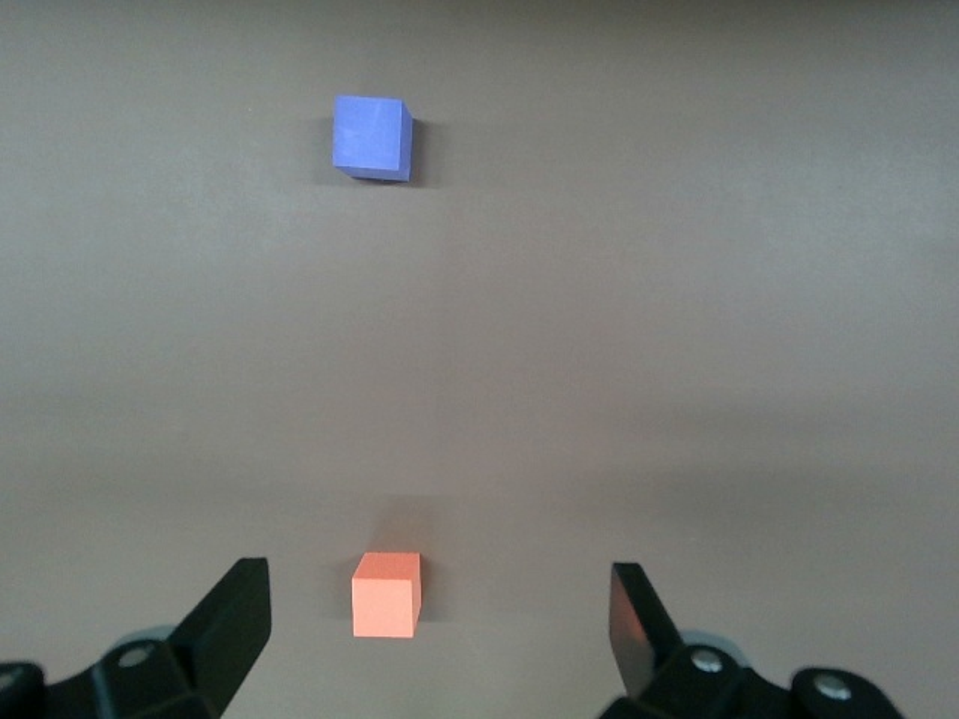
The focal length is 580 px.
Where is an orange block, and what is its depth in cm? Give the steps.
Location: (387, 595)
Edge pixels: (386, 553), (386, 637)
Size in the image = 637 − 553 = 84 px
Real size ≈ 8.2 cm
Distance = focal length × real size / size in the image = 580 × 8.2 / 84 = 56.6 cm
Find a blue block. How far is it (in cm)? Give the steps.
Location: (370, 126)
Edge pixels: (370, 178), (374, 97)
Size in the image = √((374 − 370)² + (178 − 97)²) = 81 px
Real size ≈ 6.8 cm
Distance = focal length × real size / size in the image = 580 × 6.8 / 81 = 48.7 cm
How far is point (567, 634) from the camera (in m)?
0.64
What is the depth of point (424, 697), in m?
0.66
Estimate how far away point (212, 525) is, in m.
0.63
